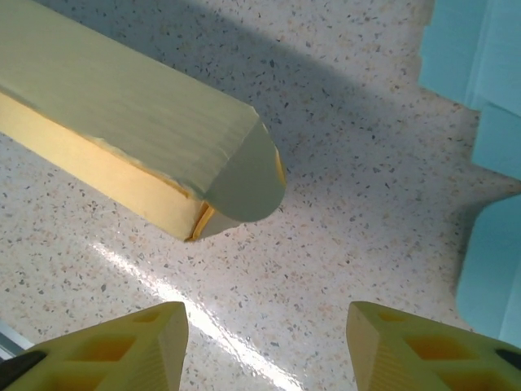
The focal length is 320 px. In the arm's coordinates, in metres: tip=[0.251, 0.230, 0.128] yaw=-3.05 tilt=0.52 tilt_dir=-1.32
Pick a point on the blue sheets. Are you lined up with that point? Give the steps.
Blue sheets: at (488, 122)
Going straight down, the gripper lands at: (282, 261)
Error right in the picture ≈ 0.120 m
Error up in the picture ≈ 0.081 m
Picture right, in the arm's axes = (cos(yaw), sin(yaw)) = (cos(-3.05), sin(-3.05)) = (-0.996, -0.091)
Picture up, in the arm's axes = (-sin(yaw), cos(yaw)) = (0.091, -0.996)
Move = error right × picture right + error up × picture up = 0.120 × (-0.996, -0.091) + 0.081 × (0.091, -0.996) = (-0.112, -0.092) m
Target = tip + move = (0.251, 0.230) + (-0.112, -0.092) = (0.139, 0.138) m
Length of the move = √((-0.112)² + (-0.092)²) = 0.145 m
Lined up (within 0.02 m)? 0.145 ≥ 0.02, so no
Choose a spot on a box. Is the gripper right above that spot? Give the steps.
Box: at (130, 138)
Going straight down, the gripper lands at: (282, 261)
Error right in the picture ≈ -0.039 m
Error up in the picture ≈ 0.053 m
Picture right, in the arm's axes = (cos(yaw), sin(yaw)) = (cos(-3.05), sin(-3.05)) = (-0.996, -0.091)
Picture up, in the arm's axes = (-sin(yaw), cos(yaw)) = (0.091, -0.996)
Move = error right × picture right + error up × picture up = -0.039 × (-0.996, -0.091) + 0.053 × (0.091, -0.996) = (0.044, -0.049) m
Target = tip + move = (0.251, 0.230) + (0.044, -0.049) = (0.295, 0.181) m
Length of the move = √(0.044² + (-0.049)²) = 0.066 m
Lined up (within 0.02 m)? 0.066 ≥ 0.02, so no
